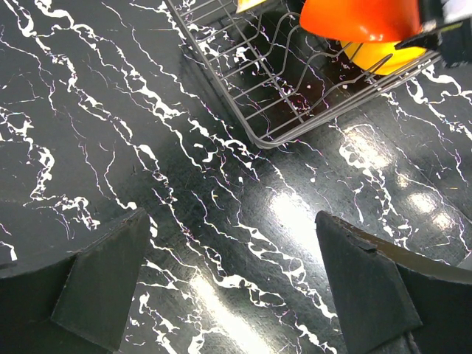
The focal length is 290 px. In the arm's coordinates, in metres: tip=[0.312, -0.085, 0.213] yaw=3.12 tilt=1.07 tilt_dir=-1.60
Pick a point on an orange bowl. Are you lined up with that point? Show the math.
Orange bowl: at (344, 20)
Where the gripper would land, going straight down: (231, 230)
Error right in the picture ≈ 0.091 m
Error up in the picture ≈ 0.171 m
Picture right, in the arm's axes = (cos(yaw), sin(yaw)) = (cos(3.12), sin(3.12)) = (-1.000, 0.022)
Picture up, in the arm's axes = (-sin(yaw), cos(yaw)) = (-0.022, -1.000)
Move = error right × picture right + error up × picture up = 0.091 × (-1.000, 0.022) + 0.171 × (-0.022, -1.000) = (-0.095, -0.169) m
Goal = tip + move = (0.312, -0.085) + (-0.095, -0.169) = (0.217, -0.254) m
Length of the move = √((-0.095)² + (-0.169)²) = 0.194 m
Lined up (within 0.02 m)? 0.194 ≥ 0.02, so no
